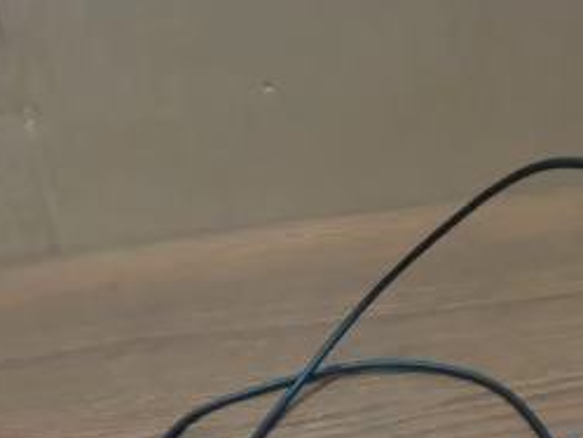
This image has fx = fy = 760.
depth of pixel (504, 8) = 58.2 centimetres
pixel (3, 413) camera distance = 43.6 centimetres
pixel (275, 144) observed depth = 61.6 centimetres
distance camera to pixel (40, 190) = 62.3 centimetres
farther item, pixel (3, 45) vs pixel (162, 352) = pixel (3, 45)
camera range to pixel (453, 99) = 60.7 centimetres
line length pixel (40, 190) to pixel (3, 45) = 11.8 centimetres
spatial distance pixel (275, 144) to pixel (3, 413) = 29.4 centimetres
